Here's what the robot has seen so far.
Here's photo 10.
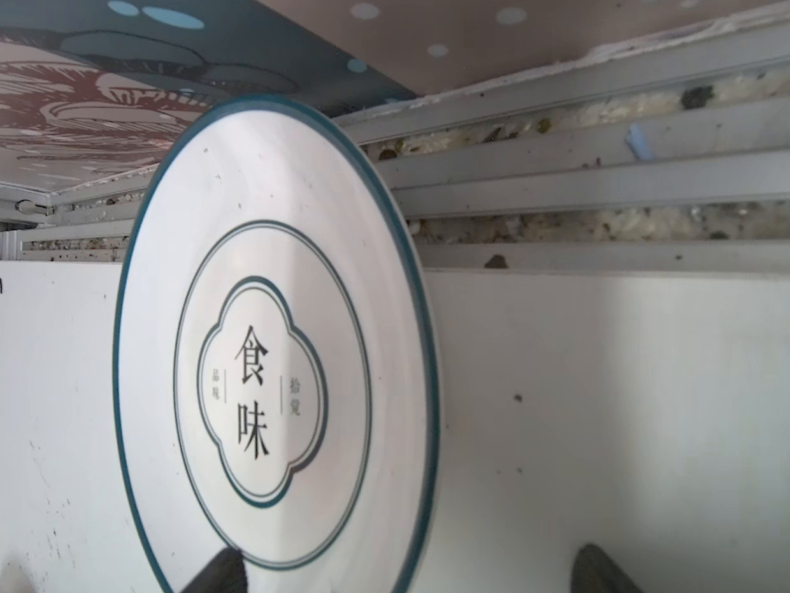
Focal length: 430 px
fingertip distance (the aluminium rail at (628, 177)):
10.4 cm
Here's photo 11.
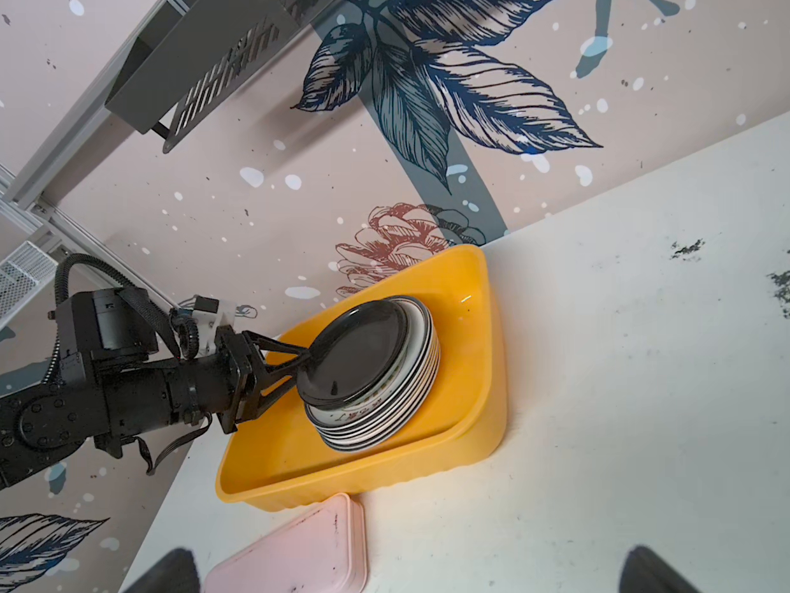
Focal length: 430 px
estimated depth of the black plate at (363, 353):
49.5 cm
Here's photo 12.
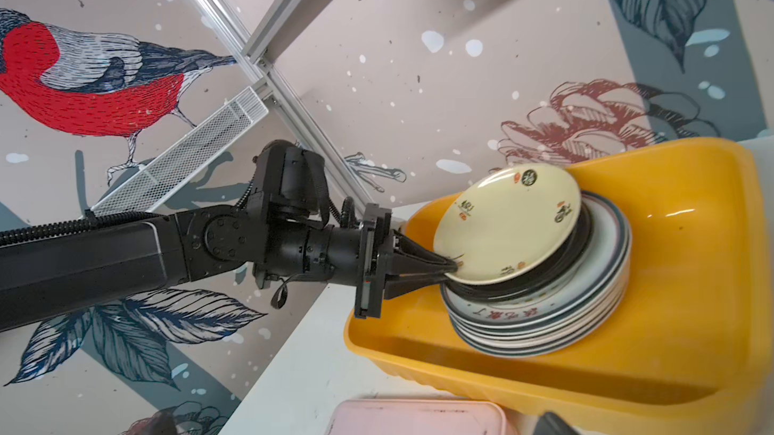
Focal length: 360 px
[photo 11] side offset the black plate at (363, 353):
4.9 cm to the left
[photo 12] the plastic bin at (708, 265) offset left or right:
29.1 cm to the right
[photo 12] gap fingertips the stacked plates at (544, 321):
25.1 cm
